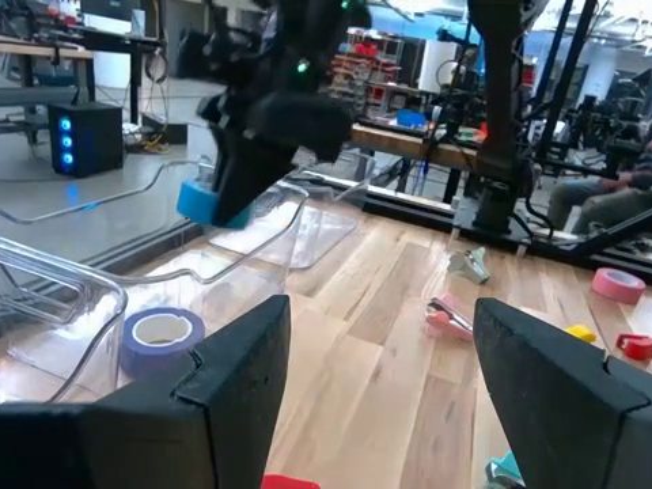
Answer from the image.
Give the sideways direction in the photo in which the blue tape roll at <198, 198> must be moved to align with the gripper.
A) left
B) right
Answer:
B)
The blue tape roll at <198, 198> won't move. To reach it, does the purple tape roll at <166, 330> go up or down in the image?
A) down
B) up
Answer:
B)
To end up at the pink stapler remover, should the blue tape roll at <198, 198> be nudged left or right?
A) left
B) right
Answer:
B)
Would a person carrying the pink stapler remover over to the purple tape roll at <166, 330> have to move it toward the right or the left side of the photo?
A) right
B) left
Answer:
B)
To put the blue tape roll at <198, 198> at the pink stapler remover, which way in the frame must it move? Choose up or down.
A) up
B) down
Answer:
B)
